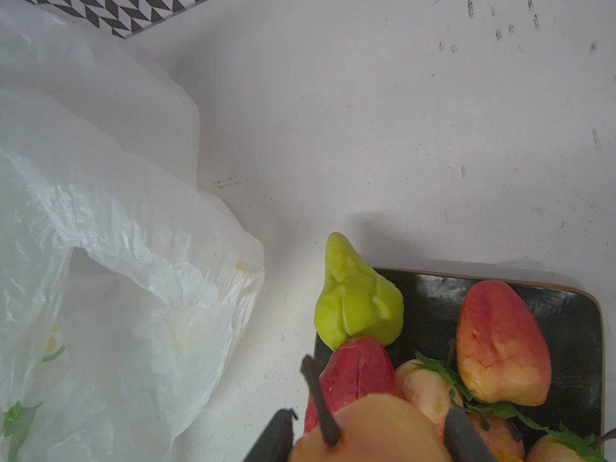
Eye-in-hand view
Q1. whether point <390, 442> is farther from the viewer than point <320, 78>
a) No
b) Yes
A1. a

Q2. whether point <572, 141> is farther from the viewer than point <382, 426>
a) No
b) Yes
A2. b

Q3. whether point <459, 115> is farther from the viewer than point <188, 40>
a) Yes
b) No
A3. b

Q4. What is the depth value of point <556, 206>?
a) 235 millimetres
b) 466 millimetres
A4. a

